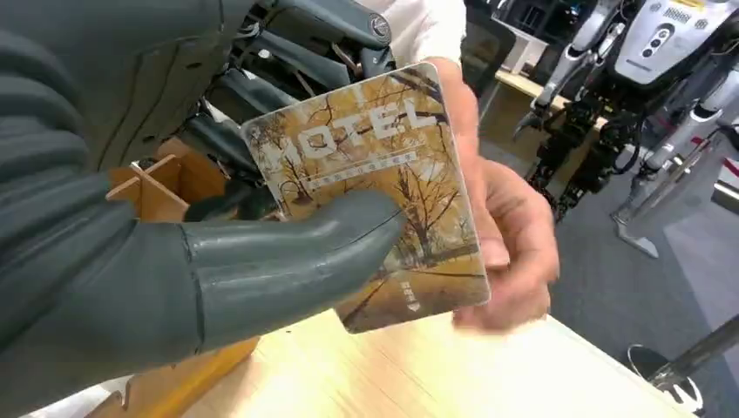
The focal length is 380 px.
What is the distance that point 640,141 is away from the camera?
5.794 ft

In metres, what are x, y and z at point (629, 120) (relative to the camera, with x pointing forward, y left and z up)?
(1.713, -1.195, 0.416)

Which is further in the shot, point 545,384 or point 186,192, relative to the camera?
point 545,384

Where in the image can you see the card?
(427,202)

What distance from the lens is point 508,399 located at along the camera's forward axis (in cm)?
35.9

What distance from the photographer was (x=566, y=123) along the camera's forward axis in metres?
1.926

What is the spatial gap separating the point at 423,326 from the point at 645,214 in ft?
11.634

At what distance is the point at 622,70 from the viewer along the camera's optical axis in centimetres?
161.8

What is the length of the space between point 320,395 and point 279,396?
0.104 ft

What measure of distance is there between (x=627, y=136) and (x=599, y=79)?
11.80 inches

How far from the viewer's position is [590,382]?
16.49 inches

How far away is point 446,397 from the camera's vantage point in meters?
0.334

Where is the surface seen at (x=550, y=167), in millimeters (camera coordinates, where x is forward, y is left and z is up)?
(2104, -1016, 245)

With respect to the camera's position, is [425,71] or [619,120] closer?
[425,71]

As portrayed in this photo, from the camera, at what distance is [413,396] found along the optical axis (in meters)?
0.321

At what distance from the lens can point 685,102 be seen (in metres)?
1.643

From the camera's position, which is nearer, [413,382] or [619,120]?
[413,382]

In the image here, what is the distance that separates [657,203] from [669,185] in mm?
166
